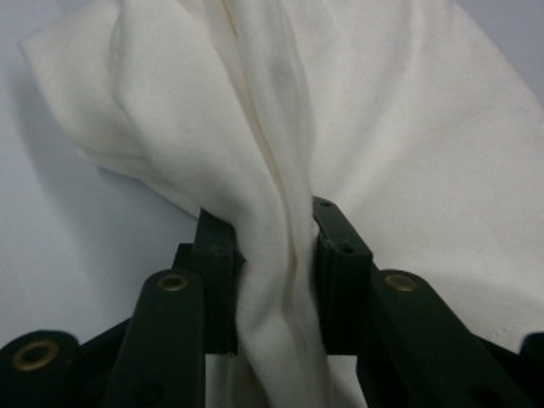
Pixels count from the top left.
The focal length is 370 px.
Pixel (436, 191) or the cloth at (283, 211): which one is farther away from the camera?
pixel (436, 191)
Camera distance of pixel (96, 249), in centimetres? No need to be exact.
11
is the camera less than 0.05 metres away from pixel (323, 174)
no
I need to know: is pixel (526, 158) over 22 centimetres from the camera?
no
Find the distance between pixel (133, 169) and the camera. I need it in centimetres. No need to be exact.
10
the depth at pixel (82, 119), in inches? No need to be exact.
3
